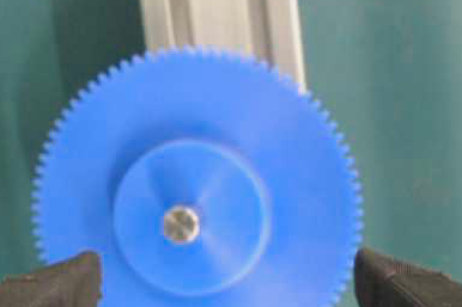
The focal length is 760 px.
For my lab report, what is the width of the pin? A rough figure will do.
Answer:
0.01 metres
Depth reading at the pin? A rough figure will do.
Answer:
0.24 metres
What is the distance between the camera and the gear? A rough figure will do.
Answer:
0.25 metres
